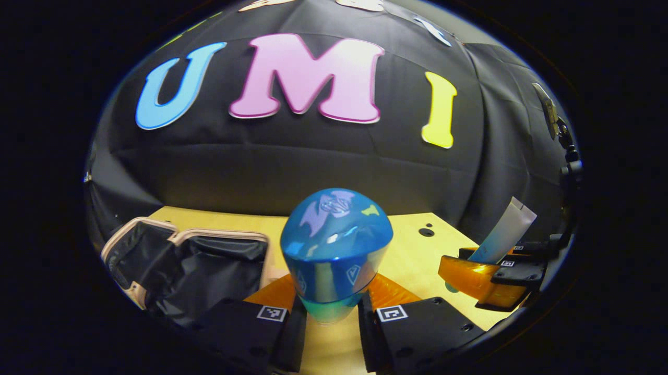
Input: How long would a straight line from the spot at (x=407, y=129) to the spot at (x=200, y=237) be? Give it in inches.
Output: Around 24.0 inches
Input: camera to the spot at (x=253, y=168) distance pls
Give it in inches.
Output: Around 15.2 inches
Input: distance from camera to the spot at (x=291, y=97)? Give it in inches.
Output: Around 12.4 inches
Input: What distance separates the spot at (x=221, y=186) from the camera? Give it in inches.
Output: Around 15.5 inches
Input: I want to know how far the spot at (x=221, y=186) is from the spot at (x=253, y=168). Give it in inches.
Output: Around 4.9 inches
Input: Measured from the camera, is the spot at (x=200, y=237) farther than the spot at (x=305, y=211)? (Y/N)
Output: Y
